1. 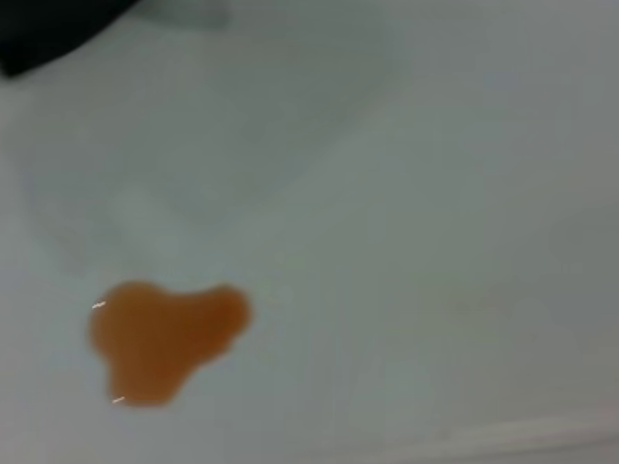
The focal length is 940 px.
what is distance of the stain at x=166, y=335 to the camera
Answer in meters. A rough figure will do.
It's about 0.27m away.
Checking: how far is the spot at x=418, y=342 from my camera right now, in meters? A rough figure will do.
About 0.27m.
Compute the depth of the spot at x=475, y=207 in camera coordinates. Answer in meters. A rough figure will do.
Approximately 0.29m.
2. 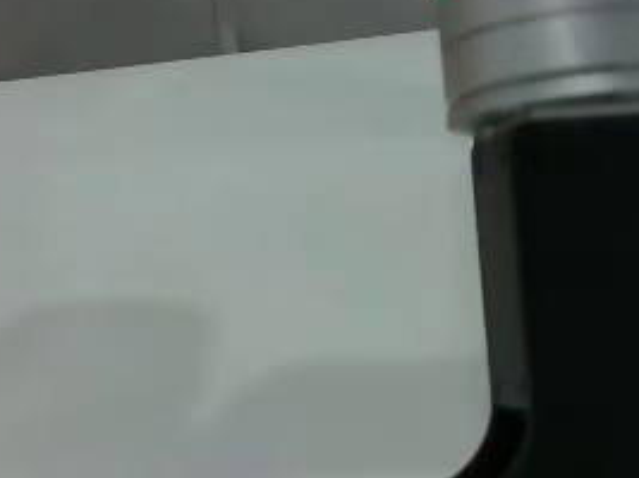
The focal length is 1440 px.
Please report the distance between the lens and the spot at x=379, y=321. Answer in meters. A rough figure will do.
I'd say 0.52m.
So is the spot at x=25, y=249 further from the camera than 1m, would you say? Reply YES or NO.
NO
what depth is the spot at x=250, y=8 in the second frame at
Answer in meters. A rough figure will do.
Roughly 1.80m.
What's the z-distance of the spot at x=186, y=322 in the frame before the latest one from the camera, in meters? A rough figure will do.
Its depth is about 0.27m.
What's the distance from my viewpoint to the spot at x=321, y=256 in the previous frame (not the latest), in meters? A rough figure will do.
Around 0.28m.
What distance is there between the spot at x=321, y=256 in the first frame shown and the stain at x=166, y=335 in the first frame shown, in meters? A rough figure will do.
Just about 0.05m.
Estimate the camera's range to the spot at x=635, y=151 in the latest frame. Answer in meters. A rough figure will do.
0.27m.
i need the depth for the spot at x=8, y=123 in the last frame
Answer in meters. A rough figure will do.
The depth is 0.66m.
